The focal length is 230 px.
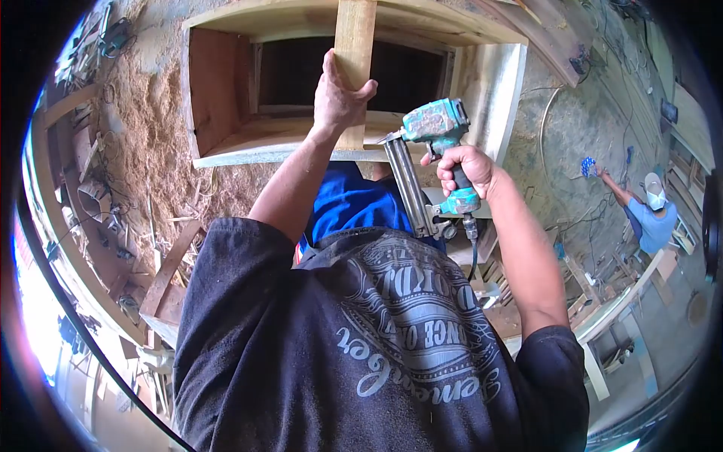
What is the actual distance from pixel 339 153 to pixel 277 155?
4.90 inches

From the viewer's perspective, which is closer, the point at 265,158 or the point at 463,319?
the point at 463,319

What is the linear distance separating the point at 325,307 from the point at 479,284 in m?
1.220

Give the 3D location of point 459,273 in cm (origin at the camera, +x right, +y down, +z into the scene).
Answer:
(13.7, 6.8, 33.0)

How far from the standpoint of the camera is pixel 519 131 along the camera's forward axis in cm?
109.1

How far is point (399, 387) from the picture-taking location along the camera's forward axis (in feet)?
0.510

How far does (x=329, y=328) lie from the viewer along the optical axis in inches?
8.00

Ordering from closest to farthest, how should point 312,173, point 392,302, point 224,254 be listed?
point 224,254 < point 392,302 < point 312,173

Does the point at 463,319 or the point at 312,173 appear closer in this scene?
the point at 463,319

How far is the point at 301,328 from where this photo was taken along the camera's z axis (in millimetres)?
198

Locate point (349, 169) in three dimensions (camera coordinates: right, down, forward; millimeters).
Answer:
(-50, -149, 571)

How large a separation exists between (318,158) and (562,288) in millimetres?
418

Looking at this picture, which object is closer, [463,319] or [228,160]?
[463,319]

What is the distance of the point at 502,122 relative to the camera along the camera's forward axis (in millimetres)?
411

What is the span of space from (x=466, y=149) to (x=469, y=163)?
2.3 centimetres

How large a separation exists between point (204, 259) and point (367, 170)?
107.5cm

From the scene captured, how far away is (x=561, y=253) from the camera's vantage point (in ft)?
5.329

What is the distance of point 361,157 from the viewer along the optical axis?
17.31 inches

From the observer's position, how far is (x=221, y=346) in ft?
0.497

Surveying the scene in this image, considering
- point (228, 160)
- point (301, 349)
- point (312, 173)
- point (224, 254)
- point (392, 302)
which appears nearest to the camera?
point (301, 349)

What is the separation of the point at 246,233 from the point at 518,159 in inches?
61.96

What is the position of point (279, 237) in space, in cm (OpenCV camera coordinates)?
(-11.5, 1.1, 27.9)

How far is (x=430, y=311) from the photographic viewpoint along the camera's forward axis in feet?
0.765
